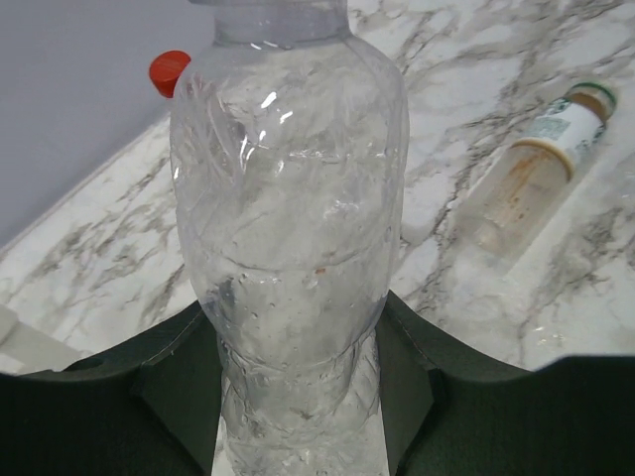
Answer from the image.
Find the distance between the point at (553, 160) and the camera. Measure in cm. Around 29.5cm
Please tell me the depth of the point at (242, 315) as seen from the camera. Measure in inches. Around 4.4in
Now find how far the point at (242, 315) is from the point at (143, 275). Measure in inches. Around 14.2in
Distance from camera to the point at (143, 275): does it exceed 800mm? No
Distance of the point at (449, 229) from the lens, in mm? Around 346mm
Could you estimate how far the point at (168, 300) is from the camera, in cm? Around 40.1cm
